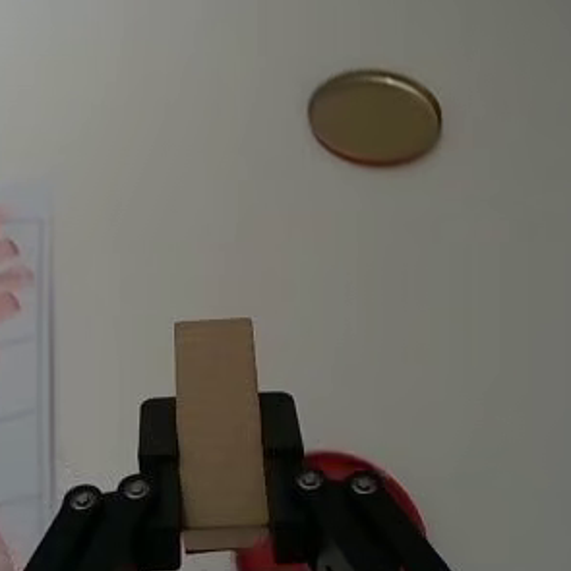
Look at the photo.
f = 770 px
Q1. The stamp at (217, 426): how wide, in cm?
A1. 1.8 centimeters

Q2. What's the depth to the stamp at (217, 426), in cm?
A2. 16.2 centimeters

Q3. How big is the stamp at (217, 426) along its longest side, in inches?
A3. 1.9 inches

